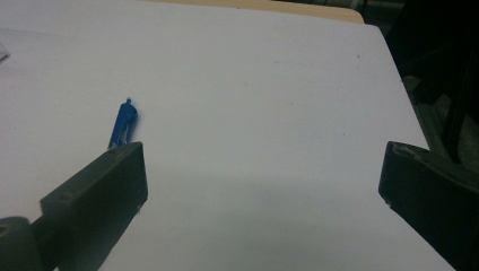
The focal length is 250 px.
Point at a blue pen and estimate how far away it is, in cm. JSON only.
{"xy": [127, 117], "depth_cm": 20.7}
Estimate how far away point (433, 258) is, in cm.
15.5
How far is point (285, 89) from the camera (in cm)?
25.0
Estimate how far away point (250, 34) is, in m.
0.32
